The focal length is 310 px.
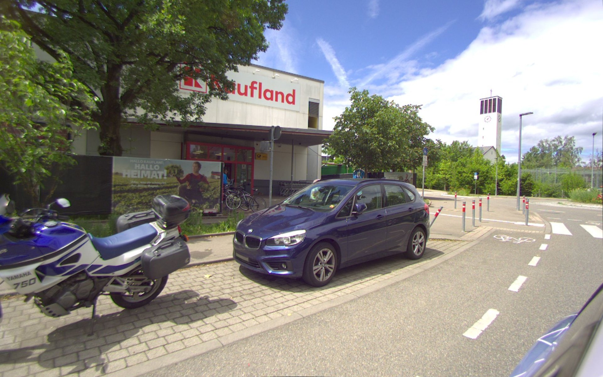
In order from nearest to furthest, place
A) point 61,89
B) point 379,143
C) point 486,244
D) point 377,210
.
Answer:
1. point 377,210
2. point 61,89
3. point 486,244
4. point 379,143

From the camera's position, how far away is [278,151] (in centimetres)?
2696

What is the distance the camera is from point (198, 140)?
23585mm

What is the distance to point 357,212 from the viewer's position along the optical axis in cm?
513

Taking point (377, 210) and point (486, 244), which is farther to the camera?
point (486, 244)

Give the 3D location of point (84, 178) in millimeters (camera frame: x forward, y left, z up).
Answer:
(9618, 6554, 181)

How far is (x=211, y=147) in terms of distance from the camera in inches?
950

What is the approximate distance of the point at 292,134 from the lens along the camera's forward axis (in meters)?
22.5

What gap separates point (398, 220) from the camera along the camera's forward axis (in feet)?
18.9

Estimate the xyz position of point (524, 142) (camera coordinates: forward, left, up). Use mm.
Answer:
(16688, -12138, 2179)

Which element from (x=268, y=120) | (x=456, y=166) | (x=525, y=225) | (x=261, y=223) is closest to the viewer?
(x=261, y=223)

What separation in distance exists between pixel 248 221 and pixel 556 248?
7.28 meters

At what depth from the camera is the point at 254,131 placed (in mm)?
21631

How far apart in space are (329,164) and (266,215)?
3126cm

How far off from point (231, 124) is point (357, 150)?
862 cm

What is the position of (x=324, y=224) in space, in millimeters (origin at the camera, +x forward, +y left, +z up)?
(4583, -396, -554)

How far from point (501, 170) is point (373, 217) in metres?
49.7

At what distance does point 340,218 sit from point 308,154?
23.8 metres

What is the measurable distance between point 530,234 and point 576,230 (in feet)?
8.62

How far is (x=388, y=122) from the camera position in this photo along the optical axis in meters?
18.7

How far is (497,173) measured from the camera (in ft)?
152

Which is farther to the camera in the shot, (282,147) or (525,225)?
(282,147)

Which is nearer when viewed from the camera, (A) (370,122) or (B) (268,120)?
(A) (370,122)
